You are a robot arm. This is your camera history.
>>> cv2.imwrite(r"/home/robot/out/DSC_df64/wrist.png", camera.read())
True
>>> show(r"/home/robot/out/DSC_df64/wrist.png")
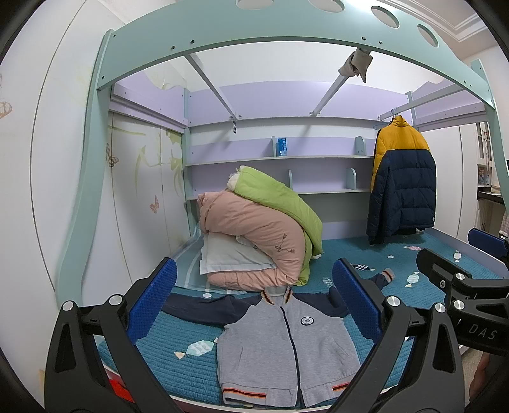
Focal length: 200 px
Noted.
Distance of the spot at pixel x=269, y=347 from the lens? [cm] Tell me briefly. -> I'd estimate 50.4 cm.
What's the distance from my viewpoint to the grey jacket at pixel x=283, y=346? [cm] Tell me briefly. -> It's roughly 50.2 cm from the lens.
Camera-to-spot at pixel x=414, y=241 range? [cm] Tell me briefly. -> Close to 105.7 cm.
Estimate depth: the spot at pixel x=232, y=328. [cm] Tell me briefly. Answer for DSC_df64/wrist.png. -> About 60.1 cm from the camera.
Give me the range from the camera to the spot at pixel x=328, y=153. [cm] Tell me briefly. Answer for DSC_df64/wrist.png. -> Estimated at 128.7 cm.
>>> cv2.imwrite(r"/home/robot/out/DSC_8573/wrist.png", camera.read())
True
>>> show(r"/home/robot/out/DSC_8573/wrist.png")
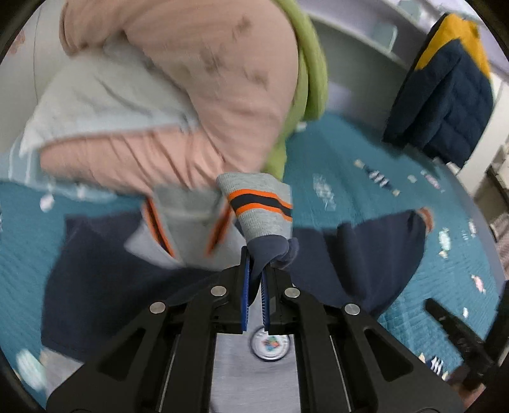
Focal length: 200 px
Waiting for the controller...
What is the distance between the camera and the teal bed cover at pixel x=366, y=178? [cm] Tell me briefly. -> Its depth is about 46.0 cm.
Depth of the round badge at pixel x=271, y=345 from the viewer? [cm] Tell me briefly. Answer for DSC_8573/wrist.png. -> Somewhere near 17.9 cm.
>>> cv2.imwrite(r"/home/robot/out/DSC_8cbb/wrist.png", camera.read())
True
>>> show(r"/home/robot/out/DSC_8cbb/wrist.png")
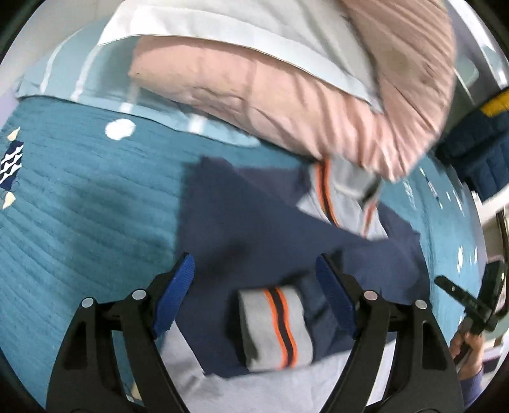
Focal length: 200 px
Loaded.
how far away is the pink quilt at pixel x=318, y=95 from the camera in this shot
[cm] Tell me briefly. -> 19.1 cm.
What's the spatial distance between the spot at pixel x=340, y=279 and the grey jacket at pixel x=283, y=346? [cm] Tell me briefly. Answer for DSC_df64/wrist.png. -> Around 58.1 cm.
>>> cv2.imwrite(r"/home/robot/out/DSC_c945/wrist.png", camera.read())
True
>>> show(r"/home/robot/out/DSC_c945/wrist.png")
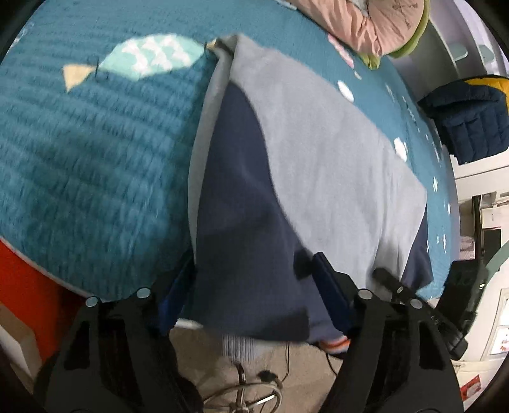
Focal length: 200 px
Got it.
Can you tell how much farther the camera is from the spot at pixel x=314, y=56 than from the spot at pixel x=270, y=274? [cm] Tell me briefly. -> About 14.3 cm further away.
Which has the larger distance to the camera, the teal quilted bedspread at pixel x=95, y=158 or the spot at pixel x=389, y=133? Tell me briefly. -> That would be the spot at pixel x=389, y=133.
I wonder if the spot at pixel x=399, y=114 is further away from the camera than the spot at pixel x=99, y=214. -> yes
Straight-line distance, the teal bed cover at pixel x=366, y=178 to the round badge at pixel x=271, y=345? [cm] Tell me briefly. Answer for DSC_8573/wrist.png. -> roughly 45.8 cm
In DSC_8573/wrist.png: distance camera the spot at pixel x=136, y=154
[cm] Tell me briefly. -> The spot at pixel x=136, y=154 sits about 21.6 cm away.
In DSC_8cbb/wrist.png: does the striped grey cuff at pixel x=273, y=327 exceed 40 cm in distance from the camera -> no
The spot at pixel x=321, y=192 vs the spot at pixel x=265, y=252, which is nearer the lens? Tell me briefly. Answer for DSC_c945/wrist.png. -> The spot at pixel x=265, y=252, by the look of it.
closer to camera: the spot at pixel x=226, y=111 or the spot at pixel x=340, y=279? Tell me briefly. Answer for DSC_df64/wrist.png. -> The spot at pixel x=340, y=279, it seems.
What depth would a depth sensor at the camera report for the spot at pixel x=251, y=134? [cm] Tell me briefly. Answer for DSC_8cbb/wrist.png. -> Around 24.3 cm.
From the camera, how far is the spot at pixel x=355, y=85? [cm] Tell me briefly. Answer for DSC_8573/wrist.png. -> The spot at pixel x=355, y=85 sits about 68.1 cm away.
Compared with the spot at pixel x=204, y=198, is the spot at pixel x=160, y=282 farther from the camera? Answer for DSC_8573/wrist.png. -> no
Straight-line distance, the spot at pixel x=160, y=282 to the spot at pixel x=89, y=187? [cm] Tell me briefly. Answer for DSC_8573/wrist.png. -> I get 20.3 cm.
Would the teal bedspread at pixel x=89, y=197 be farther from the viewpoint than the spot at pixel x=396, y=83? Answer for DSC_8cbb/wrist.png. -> no
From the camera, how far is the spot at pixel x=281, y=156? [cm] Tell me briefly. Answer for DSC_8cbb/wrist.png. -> 25.0 cm from the camera.
